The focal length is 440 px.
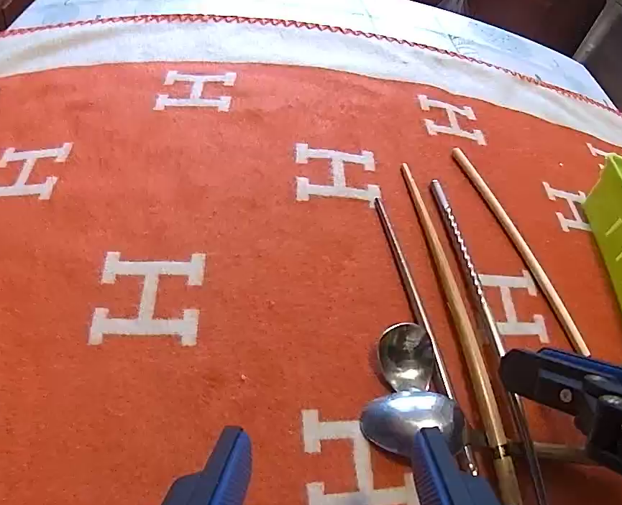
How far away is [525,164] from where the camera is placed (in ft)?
0.95

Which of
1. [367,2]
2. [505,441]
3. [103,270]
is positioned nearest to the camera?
[505,441]

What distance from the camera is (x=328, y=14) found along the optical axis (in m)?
0.37

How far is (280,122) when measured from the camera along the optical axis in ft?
0.84

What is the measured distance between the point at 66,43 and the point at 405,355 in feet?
1.09

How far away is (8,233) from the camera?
18.3 cm

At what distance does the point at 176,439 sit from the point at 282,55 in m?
0.27

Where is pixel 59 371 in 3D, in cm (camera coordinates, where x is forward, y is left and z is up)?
(15.2, 10.2, -4.4)

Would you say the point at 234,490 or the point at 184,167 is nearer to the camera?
the point at 234,490

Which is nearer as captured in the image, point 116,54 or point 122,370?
point 122,370

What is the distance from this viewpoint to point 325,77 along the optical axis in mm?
296

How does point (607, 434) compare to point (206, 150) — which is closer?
point (607, 434)

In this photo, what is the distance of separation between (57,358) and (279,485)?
102mm

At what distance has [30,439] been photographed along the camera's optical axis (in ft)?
0.44

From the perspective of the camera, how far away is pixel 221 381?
0.16 meters

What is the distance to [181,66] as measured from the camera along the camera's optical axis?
0.28 meters

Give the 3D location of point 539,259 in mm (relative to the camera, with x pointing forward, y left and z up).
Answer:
(236, -134, -1)

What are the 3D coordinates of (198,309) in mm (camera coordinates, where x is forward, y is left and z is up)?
(180, 47, -23)

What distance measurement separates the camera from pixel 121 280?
7.10 inches

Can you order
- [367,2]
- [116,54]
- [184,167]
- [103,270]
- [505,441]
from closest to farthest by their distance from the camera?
[505,441] → [103,270] → [184,167] → [116,54] → [367,2]

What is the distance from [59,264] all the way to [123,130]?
0.305 feet

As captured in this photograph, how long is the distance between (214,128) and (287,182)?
0.190 feet

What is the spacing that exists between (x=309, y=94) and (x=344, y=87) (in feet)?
0.10
